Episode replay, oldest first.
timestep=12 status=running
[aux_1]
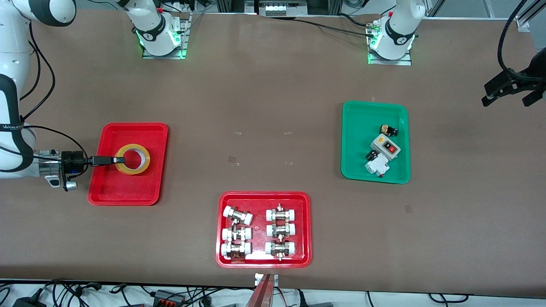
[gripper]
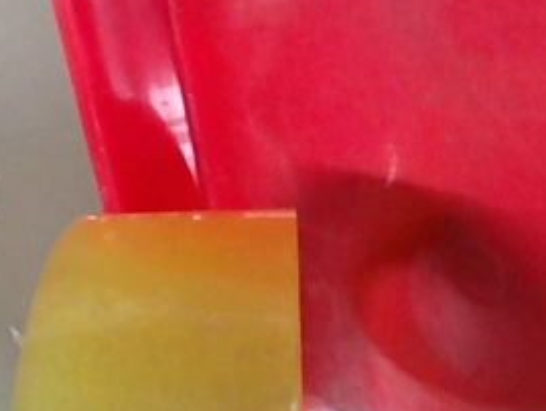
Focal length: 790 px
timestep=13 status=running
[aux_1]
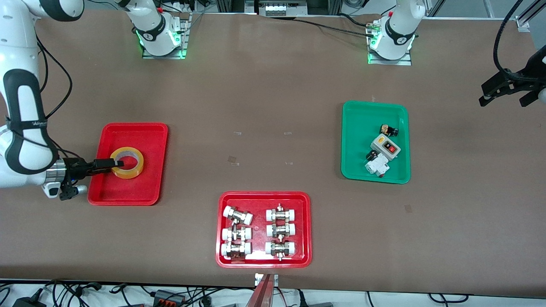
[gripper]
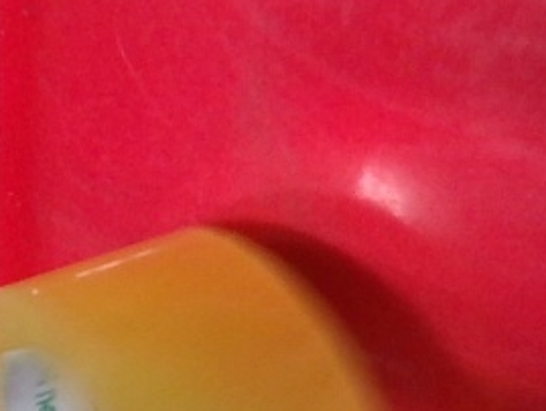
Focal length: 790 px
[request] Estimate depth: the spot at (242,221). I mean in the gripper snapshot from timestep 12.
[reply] ~16.1 cm
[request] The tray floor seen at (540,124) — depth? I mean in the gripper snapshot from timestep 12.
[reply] ~15.7 cm
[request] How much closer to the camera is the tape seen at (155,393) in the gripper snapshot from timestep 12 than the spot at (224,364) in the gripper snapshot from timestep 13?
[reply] 2.1 cm
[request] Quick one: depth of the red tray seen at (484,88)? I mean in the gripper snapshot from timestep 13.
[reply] ~16.4 cm
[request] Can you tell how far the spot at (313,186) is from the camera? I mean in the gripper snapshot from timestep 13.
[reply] ~19.1 cm
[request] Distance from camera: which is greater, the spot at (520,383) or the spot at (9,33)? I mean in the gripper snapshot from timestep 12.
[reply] the spot at (9,33)
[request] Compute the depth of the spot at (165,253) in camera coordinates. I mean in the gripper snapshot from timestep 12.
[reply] ~15.1 cm
